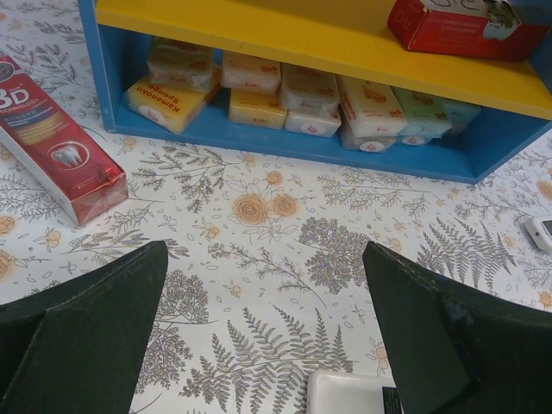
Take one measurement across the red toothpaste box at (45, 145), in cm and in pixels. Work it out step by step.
Actual size ≈ 6.0 cm
Edge pixels: (25, 165), (72, 119)
Apparent size = √((72 - 25)² + (165 - 119)²) = 66 px
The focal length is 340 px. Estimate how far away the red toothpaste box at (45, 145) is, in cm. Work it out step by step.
Depth = focal length × actual size / apparent size = 340 × 6.0 / 66 = 30.9 cm
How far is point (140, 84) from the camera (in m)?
0.372
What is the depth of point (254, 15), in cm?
31.5
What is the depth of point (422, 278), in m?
0.101
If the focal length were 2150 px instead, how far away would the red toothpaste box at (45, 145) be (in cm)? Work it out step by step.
Depth = focal length × actual size / apparent size = 2150 × 6.0 / 66 = 195.5 cm
